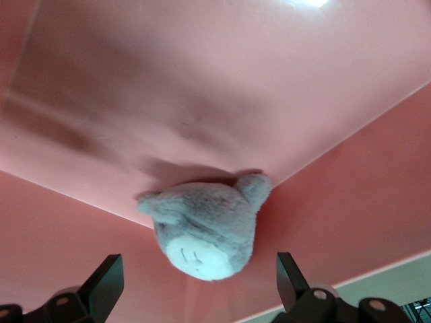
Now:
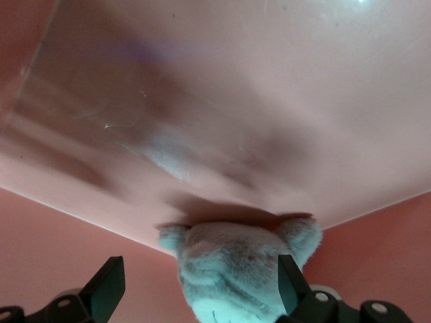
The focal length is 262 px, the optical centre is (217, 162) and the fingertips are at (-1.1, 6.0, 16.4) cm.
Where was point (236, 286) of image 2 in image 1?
[196, 222]
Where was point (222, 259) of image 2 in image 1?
[183, 202]
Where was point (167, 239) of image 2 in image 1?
[143, 204]
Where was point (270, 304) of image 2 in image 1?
[224, 234]
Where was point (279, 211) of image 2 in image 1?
[235, 169]
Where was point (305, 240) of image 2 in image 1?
[255, 188]
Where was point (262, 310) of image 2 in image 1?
[218, 239]
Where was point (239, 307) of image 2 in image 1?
[199, 238]
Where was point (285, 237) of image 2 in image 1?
[239, 188]
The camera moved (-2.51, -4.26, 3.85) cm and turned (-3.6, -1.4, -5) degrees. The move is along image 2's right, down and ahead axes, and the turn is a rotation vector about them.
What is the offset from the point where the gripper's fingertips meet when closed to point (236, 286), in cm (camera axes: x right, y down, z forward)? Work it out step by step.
Same point in image 1: (196, 222)
Lens distortion: small
Corrected for the turn = (196, 222) rotated by (3.6, 1.4, 5) degrees = (198, 203)
Parallax in y = 203 − 286 = -83 px
Pixels from centre = 203 − 162 = 41 px
Depth = (focal length × move down − pixels from centre × move ahead) ÷ parallax = (262 × (-4.26) − 41 × 3.85) ÷ (-83) = (-1116.12 − 157.85) ÷ (-83) = -1273.97 ÷ (-83) = 15.3 cm
Right of the camera = (x − centre x) × depth ÷ focal length = (236 − 217) × 15.3 ÷ 262 = 1.1 cm
Down from the camera = (y − centre y) × depth ÷ focal length = (286 − 162) × 15.3 ÷ 262 = 7.2 cm
From the fingertips = (right, down, depth) − fingertips = (1.1, 7.2, 15.3) − (-1.1, 6.0, 16.4) = (2.2, 1.2, -1.1) cm
If I closed now, would that point be between the fingertips? maybe
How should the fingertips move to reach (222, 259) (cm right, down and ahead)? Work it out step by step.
Same point in image 1: (183, 202)
Lens distortion: small
Corrected for the turn = (183, 202) rotated by (3.6, 1.4, 5) degrees = (187, 182)
Parallax in y = 182 − 259 = -77 px
Pixels from centre = 182 − 162 = 20 px
Depth = (focal length × move down − pixels from centre × move ahead) ÷ parallax = (262 × (-4.26) − 20 × 3.85) ÷ (-77) = (-1116.12 − 77) ÷ (-77) = -1193.12 ÷ (-77) = 15.5 cm
Right of the camera = (x − centre x) × depth ÷ focal length = (222 − 217) × 15.5 ÷ 262 = 0.3 cm
Down from the camera = (y − centre y) × depth ÷ focal length = (259 − 162) × 15.5 ÷ 262 = 5.7 cm
From the fingertips = (right, down, depth) − fingertips = (0.3, 5.7, 15.5) − (-1.1, 6.0, 16.4) = (1.4, -0.3, -0.9) cm
If I closed now, would that point be between the fingertips? yes
